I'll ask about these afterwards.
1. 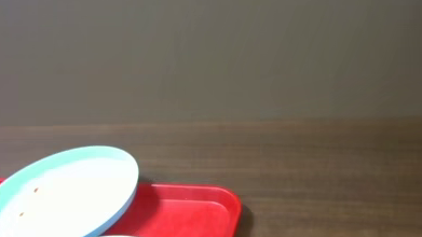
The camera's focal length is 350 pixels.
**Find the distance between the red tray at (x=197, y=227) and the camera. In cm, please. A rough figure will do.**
38 cm.

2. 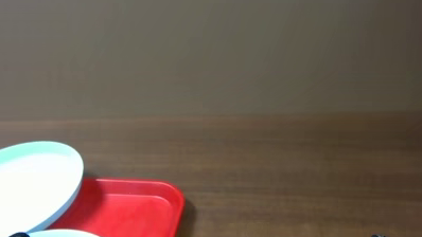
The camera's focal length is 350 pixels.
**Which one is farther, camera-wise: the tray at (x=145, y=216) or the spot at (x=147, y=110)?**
The spot at (x=147, y=110).

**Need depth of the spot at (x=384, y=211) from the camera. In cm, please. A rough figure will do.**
37 cm.

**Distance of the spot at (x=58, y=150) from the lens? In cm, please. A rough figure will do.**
46 cm.

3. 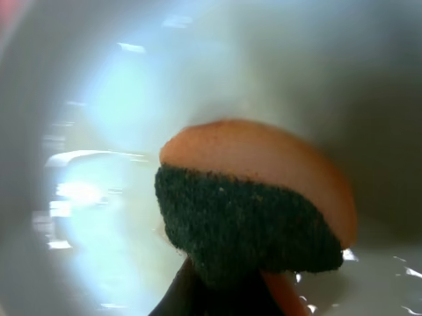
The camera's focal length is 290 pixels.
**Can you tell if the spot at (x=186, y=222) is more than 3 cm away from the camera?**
Yes.

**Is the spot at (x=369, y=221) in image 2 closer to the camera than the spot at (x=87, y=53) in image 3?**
No.

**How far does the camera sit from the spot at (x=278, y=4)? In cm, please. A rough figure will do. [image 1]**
54 cm.

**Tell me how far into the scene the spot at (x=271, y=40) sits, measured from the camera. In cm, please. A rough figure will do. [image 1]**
56 cm.

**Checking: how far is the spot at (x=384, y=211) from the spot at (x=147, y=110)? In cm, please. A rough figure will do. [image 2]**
42 cm.

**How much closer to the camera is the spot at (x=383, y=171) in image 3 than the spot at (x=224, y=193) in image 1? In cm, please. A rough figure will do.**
33 cm.

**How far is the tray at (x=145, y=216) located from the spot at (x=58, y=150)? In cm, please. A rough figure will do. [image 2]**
17 cm.

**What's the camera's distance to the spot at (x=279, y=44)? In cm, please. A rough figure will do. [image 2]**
57 cm.

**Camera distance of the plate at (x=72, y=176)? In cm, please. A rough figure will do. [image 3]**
9 cm.

